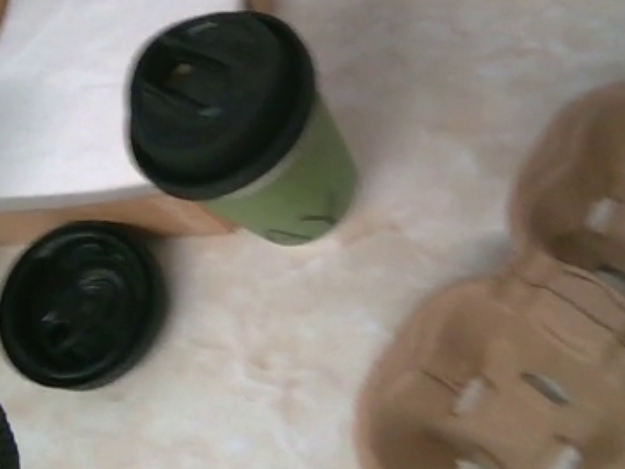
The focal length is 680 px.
How much distance separates the camera from the spot at pixel x=316, y=238, in cm? Roughly is fine. Answer: 35
I'd like the distance from the camera to the spot at pixel x=487, y=2. Measure in cm. Roughly is fine. Answer: 39
90 centimetres: is the spot at pixel x=532, y=107 farther than that from the camera? Answer: No
Find the depth of the spot at pixel x=491, y=73. Measure in cm. Roughly is fine. Answer: 37
Work out how far the spot at pixel x=45, y=240 is from the spot at pixel x=491, y=73. Measure in cm. Roughly is fine. Answer: 26
Can you tell how far the spot at pixel x=19, y=402 is from the camera, in cm? Roughly is fine. Answer: 41
In this picture, how far from the camera is the spot at pixel x=45, y=240, in cm? Roughly is fine. Answer: 38
Determine the distance from the spot at pixel x=532, y=107 to the spot at pixel x=137, y=119. Measure in cm. Roughly is fine. Answer: 20
